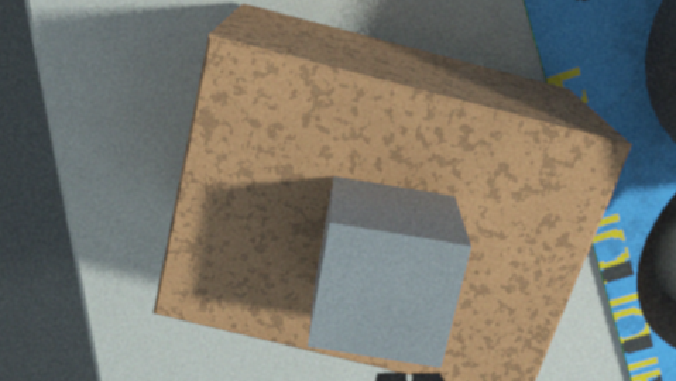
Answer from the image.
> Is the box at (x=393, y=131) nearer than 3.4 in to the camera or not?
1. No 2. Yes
1. No
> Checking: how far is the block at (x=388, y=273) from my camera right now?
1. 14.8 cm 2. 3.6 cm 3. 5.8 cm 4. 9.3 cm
1. 14.8 cm
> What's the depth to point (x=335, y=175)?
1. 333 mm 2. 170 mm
2. 170 mm
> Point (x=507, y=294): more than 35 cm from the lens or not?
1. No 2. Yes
1. No
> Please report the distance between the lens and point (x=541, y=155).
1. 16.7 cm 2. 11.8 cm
1. 16.7 cm
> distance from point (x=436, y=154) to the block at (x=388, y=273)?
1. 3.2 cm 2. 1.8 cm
1. 3.2 cm
